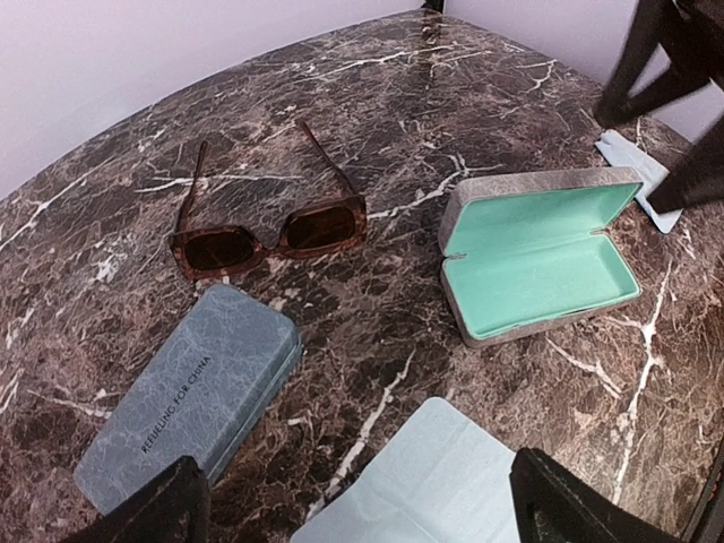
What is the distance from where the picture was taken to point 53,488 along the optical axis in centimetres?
18.1

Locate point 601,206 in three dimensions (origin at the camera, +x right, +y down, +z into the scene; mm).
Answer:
(187, -50, 248)

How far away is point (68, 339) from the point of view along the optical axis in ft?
0.809

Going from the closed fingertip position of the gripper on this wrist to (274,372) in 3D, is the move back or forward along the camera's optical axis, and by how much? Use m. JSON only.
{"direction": "forward", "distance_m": 0.121}

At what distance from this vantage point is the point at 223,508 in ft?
0.616

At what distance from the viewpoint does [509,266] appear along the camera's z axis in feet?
0.922

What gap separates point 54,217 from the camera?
0.324m

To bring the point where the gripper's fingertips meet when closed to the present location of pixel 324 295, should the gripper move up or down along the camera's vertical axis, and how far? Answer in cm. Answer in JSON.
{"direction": "up", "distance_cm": 3.8}

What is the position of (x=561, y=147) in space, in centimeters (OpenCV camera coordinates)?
(23.4, -14.0, 37.6)

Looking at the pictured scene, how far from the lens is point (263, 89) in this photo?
1.444 ft

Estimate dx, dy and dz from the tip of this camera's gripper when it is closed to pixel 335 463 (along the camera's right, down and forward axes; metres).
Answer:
(-0.012, 0.055, 0.113)

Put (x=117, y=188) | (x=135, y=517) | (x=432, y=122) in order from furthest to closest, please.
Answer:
1. (x=432, y=122)
2. (x=117, y=188)
3. (x=135, y=517)

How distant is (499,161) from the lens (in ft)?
1.173

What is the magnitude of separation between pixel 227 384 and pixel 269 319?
4.5cm

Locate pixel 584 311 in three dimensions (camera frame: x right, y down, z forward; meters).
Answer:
(0.166, 0.028, 0.244)

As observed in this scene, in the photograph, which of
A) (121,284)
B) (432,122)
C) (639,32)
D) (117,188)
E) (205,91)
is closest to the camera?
(639,32)

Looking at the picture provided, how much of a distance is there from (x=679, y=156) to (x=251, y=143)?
55.7cm

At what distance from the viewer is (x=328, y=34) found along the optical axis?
55.3 centimetres

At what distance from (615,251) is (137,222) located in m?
0.419

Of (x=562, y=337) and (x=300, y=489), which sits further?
(x=562, y=337)

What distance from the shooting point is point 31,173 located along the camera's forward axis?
0.385 m

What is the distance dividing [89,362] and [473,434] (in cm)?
27.0

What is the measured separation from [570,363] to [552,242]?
0.325ft

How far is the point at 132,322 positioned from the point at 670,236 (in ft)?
1.627

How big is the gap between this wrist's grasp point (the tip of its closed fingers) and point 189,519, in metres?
0.047

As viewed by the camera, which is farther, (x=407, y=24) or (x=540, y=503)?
(x=407, y=24)
